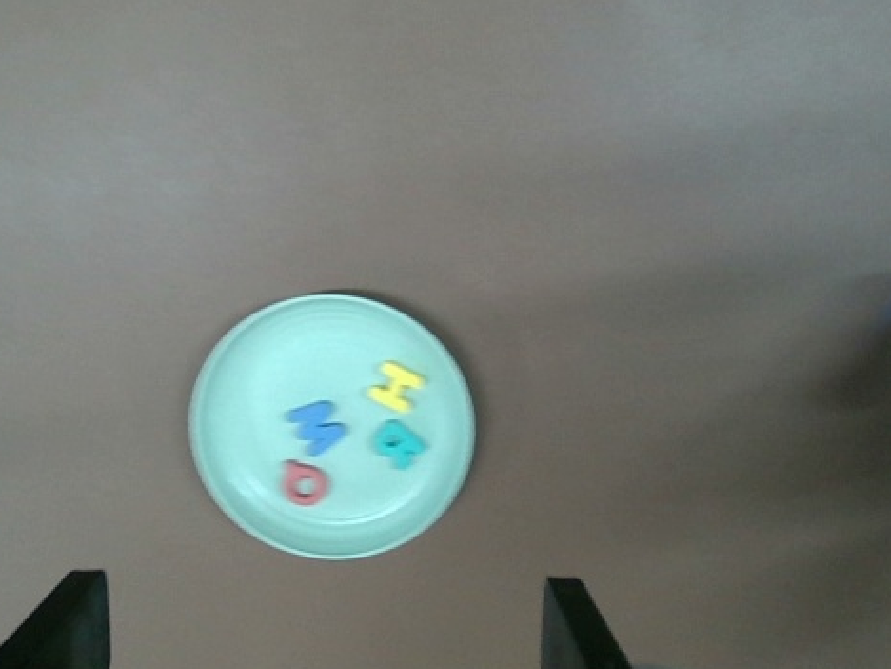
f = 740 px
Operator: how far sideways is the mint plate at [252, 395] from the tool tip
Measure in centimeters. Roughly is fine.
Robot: left 8 centimetres
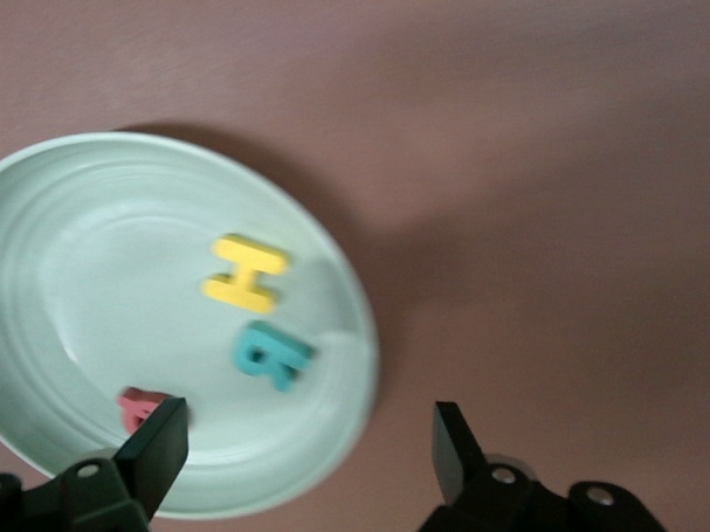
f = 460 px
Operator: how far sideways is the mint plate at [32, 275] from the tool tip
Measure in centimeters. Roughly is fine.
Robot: left 14 centimetres
